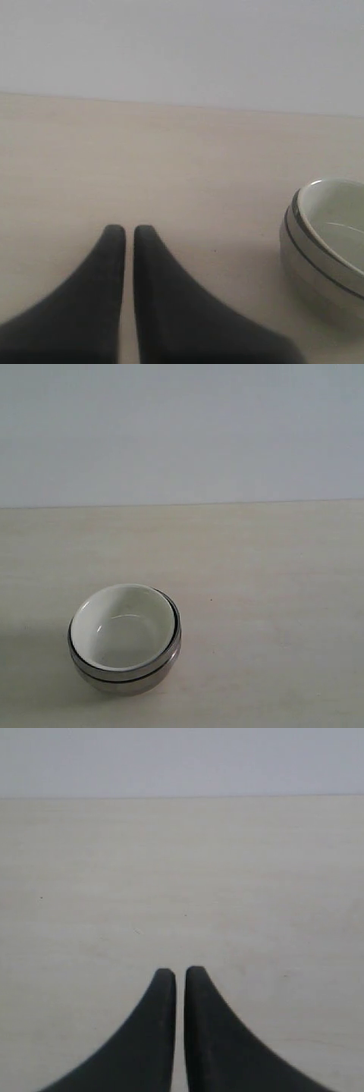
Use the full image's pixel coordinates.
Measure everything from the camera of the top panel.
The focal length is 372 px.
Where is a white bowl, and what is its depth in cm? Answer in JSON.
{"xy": [345, 224], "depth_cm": 36.7}
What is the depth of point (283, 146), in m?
0.596
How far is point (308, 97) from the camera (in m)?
0.701
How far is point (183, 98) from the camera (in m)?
0.694
